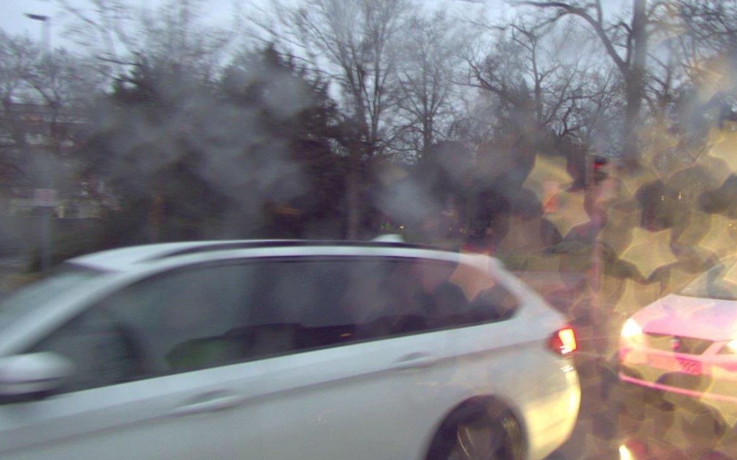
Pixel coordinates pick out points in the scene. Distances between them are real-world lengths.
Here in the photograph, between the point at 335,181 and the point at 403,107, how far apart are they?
9828 mm

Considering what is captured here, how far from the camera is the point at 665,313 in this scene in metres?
5.95

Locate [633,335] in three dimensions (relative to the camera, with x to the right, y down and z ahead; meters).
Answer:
(2.66, 1.02, 6.12)

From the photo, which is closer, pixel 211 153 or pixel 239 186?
pixel 211 153

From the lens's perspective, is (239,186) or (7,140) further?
(7,140)

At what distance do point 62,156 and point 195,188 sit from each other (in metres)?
40.6

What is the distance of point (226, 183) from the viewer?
27341 millimetres

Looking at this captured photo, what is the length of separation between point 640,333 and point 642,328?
3.5 inches

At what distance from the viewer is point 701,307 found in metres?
5.85

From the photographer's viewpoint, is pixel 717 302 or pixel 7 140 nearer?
pixel 717 302

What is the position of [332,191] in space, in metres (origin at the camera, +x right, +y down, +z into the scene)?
(-1.55, -1.67, 28.72)

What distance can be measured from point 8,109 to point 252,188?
45.7 meters

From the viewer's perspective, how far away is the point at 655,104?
668 inches

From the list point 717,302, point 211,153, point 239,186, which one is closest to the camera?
point 717,302

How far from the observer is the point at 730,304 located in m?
5.72

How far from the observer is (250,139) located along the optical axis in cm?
3062

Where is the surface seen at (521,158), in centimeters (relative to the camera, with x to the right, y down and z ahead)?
(1224, -545, 4941)

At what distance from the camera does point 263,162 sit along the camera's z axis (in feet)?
96.1

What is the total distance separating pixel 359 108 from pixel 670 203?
60.2m

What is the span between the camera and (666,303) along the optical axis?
6198 mm

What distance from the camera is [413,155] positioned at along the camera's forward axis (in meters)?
47.5

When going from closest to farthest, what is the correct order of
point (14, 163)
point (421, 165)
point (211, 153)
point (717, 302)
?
point (717, 302)
point (211, 153)
point (421, 165)
point (14, 163)

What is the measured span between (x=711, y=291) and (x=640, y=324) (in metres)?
0.77
